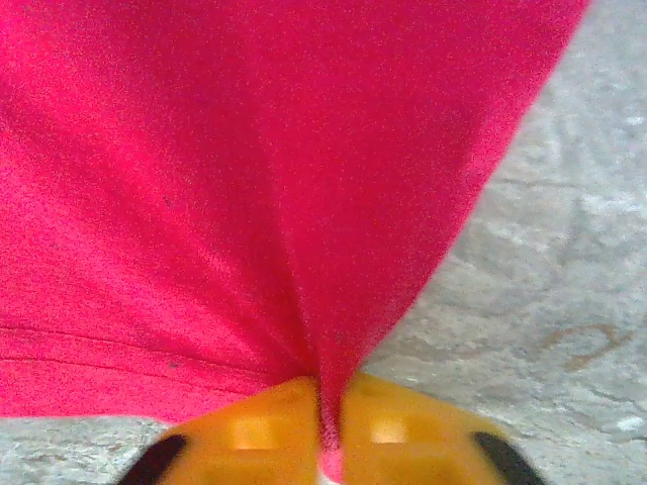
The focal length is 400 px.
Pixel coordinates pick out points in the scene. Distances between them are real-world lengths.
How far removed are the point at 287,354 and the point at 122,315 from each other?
0.037 m

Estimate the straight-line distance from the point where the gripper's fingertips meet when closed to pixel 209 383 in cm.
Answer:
2.9

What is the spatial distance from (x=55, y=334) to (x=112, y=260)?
0.028 m

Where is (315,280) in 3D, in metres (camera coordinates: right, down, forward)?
(-0.002, 0.007, 0.075)

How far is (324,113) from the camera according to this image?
2.45 inches

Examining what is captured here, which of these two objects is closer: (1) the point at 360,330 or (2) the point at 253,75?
(2) the point at 253,75

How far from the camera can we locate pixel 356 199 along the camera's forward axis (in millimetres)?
67

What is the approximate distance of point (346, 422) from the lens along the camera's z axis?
6.8cm

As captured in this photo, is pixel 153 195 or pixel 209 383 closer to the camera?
pixel 153 195

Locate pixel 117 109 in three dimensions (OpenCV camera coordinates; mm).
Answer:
(-34, -22, 64)

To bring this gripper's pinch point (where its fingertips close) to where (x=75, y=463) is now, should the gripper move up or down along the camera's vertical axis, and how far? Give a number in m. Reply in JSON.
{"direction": "down", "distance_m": 0.029}

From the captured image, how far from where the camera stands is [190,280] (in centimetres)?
8.0

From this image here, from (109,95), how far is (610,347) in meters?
0.107

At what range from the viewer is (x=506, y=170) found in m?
0.065

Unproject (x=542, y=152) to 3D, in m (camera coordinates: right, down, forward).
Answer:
(0.035, -0.015, 0.063)

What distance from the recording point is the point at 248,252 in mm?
74

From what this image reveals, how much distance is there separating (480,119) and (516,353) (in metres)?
0.052

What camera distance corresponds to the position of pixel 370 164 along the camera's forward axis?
6.5cm

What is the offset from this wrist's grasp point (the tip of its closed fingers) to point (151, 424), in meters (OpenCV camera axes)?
(-0.046, 0.012, 0.009)

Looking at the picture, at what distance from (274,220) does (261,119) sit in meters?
0.018

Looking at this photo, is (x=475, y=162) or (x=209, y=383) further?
(x=209, y=383)

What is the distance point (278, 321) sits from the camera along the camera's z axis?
0.268 ft

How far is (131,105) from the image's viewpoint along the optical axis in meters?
0.064

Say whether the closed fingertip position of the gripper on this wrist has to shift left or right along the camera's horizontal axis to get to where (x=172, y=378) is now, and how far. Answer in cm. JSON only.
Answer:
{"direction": "left", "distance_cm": 3.7}

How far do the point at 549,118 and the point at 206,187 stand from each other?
5.7 cm
